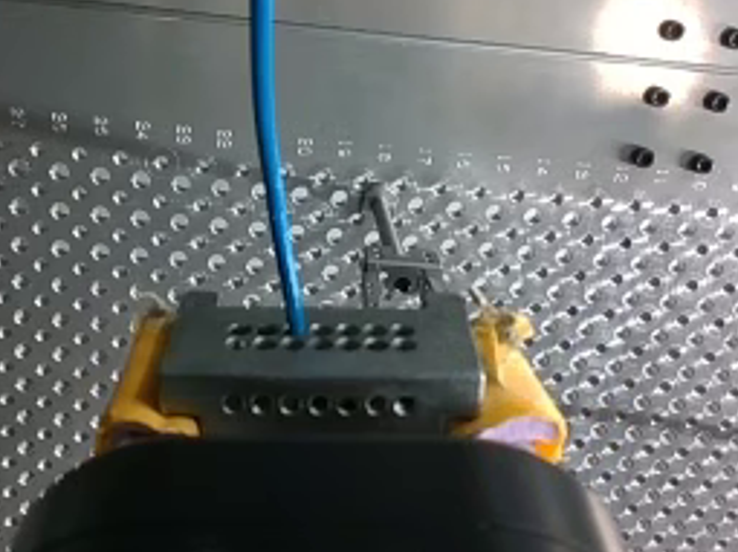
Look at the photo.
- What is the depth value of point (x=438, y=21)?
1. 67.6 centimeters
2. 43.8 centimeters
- 2.
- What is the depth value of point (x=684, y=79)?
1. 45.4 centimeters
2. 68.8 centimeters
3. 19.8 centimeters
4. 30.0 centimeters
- 1.
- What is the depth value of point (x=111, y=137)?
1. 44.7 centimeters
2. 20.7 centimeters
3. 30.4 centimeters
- 1.
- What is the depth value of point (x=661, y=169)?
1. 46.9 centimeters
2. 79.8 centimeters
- 1.
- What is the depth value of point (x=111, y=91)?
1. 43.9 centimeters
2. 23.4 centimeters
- 1.
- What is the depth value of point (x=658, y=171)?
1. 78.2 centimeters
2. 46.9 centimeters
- 2.
